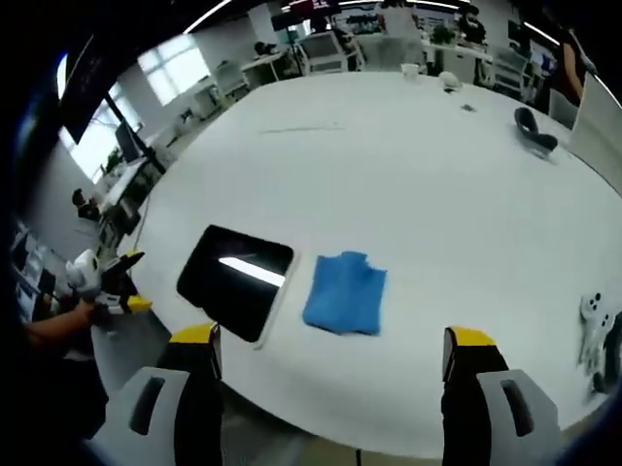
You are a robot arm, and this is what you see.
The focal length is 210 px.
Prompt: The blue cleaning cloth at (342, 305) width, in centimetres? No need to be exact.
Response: 9 centimetres

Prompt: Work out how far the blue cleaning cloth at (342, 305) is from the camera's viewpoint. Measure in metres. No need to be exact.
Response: 0.23 metres

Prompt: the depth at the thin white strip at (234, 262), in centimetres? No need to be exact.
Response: 32 centimetres

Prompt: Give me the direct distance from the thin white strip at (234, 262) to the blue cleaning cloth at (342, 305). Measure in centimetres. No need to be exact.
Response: 20 centimetres

